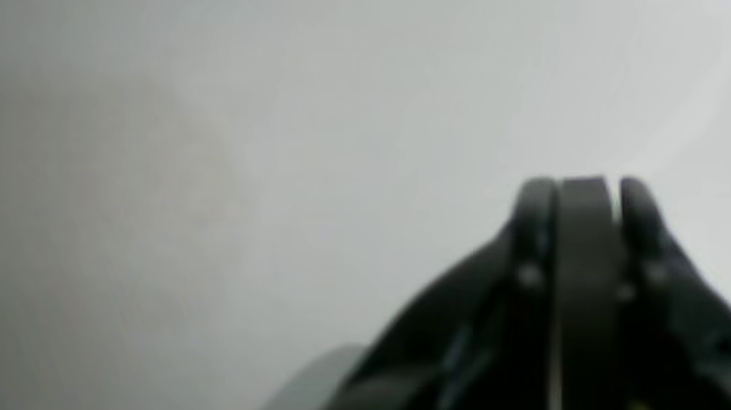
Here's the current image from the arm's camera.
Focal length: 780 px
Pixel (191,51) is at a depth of 19.5 centimetres.
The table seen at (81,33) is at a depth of 19.8 centimetres.
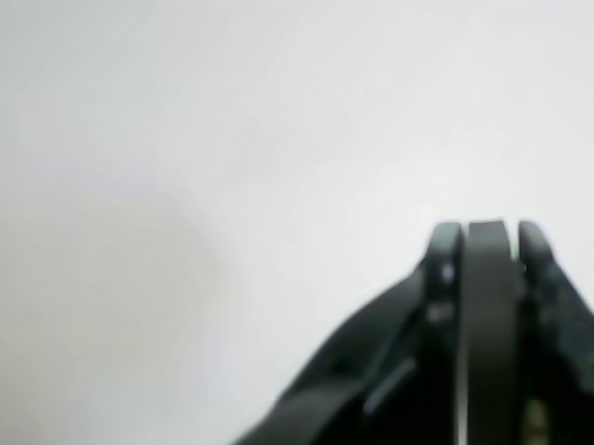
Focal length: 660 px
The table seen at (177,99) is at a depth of 17.1 centimetres.
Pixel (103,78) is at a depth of 17.4 centimetres.
